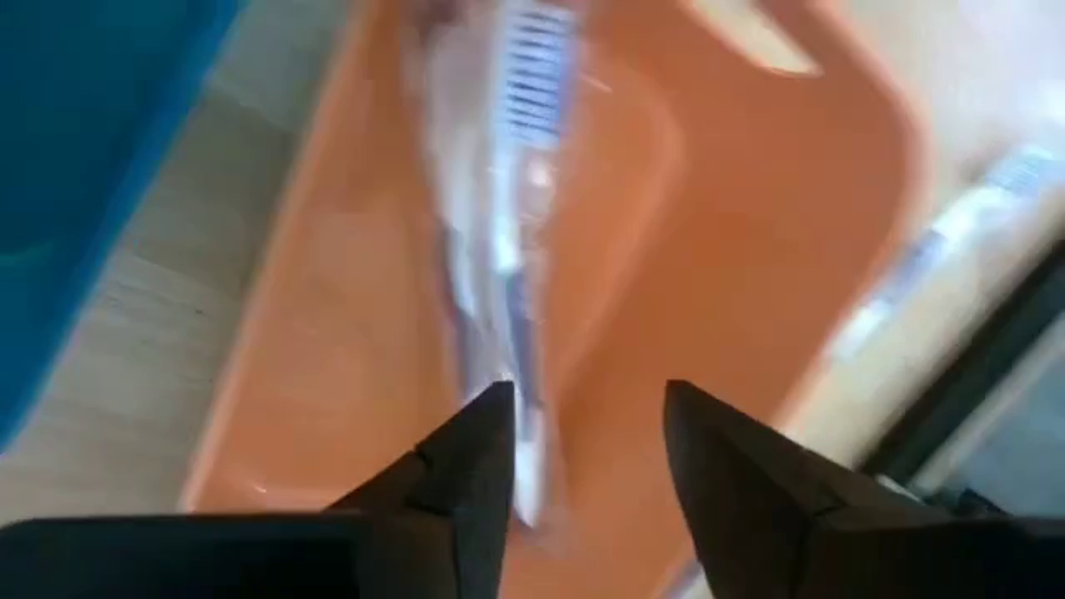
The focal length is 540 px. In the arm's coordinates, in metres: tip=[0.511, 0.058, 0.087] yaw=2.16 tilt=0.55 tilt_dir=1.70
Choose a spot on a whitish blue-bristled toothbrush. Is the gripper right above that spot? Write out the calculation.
Whitish blue-bristled toothbrush: pixel (508, 250)
Where the gripper would land: (497, 299)
Gap right in the picture ≈ 0.003 m
Gap up in the picture ≈ 0.014 m
Picture right, in the arm's axes = (cos(yaw), sin(yaw)) = (cos(2.16), sin(2.16)) = (-0.556, 0.831)
Picture up, in the arm's axes = (-sin(yaw), cos(yaw)) = (-0.831, -0.556)
Move = gap right · picture right + gap up · picture up = 0.003 · (-0.556, 0.831) + 0.014 · (-0.831, -0.556) = (-0.013, -0.005) m
Target = tip + move = (0.511, 0.058) + (-0.013, -0.005) = (0.498, 0.053) m
Length of the move = √((-0.013)² + (-0.005)²) = 0.014 m
Lined up (within 0.02 m)? 0.014 < 0.02, so yes
